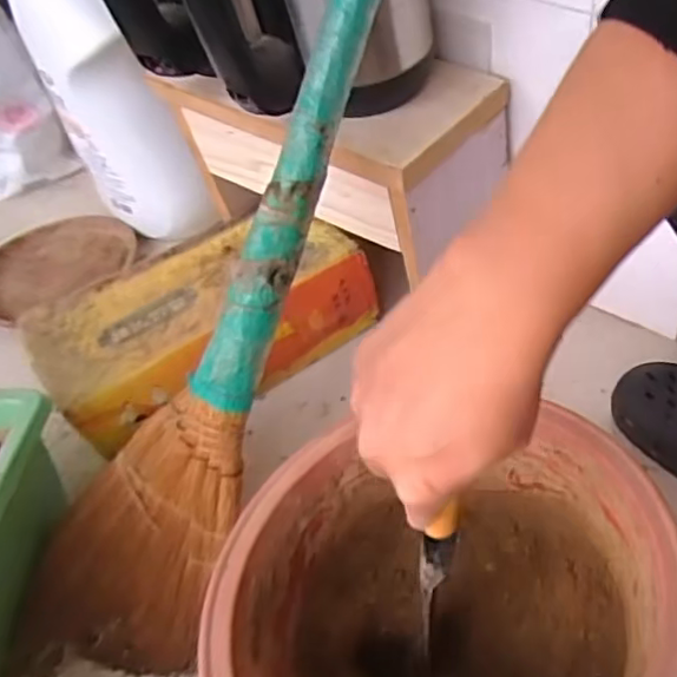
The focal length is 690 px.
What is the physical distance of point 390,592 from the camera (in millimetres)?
529

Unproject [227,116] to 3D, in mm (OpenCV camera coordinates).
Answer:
(-89, -203, 675)

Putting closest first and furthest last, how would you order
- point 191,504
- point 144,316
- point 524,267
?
1. point 524,267
2. point 191,504
3. point 144,316

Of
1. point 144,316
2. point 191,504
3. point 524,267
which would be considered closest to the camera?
point 524,267

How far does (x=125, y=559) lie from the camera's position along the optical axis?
608 millimetres

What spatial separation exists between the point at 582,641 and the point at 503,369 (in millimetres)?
272

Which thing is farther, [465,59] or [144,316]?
[144,316]

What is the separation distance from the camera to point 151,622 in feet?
1.969

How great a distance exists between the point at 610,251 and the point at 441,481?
0.395 ft

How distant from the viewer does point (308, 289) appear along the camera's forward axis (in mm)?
712

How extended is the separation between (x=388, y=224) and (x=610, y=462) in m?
0.304

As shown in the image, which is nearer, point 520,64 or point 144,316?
point 520,64

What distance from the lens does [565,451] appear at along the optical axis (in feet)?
1.482

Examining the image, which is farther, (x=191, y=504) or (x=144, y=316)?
(x=144, y=316)

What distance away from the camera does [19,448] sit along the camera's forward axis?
0.591 metres

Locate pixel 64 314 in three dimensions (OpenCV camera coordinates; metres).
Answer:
(-0.246, -0.024, 0.756)

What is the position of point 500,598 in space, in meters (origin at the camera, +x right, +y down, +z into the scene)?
(0.126, 0.196, 0.506)

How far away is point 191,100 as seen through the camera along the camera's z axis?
0.691m

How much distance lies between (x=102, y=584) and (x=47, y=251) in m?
0.501

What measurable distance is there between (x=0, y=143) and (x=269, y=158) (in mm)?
505

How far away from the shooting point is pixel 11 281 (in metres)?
0.954

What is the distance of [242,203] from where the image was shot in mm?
792

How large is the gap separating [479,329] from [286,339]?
1.561 feet
